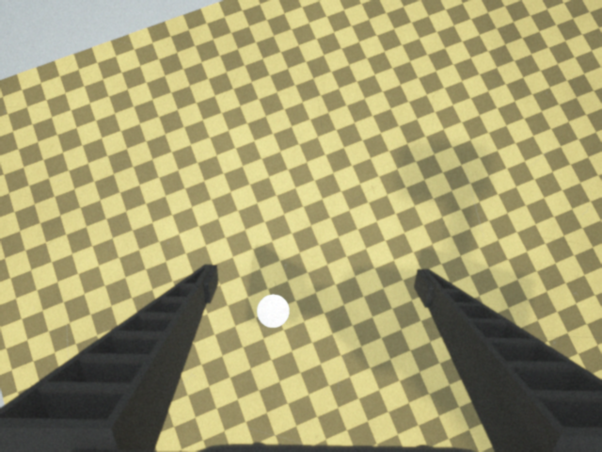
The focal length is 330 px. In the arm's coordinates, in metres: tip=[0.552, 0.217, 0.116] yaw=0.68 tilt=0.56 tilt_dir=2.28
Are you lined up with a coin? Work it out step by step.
Coin: pixel (273, 311)
Spot straight below the gripper: (313, 275)
Gap right in the image ≈ -0.024 m
Gap up in the image ≈ -0.022 m
Image right, in the arm's axes = (cos(yaw), sin(yaw)) = (cos(0.68), sin(0.68)) = (0.778, 0.629)
Image up, in the arm's axes = (-sin(yaw), cos(yaw)) = (-0.629, 0.778)
Move = gap right × image right + gap up × image up = -0.024 × (0.778, 0.629) + (-0.022) × (-0.629, 0.778) = (-0.005, -0.032) m
Target = tip + move = (0.552, 0.217) + (-0.005, -0.032) = (0.547, 0.185) m
Length of the move = √((-0.005)² + (-0.032)²) = 0.032 m
Lined up (within 0.02 m)? 0.032 ≥ 0.02, so no
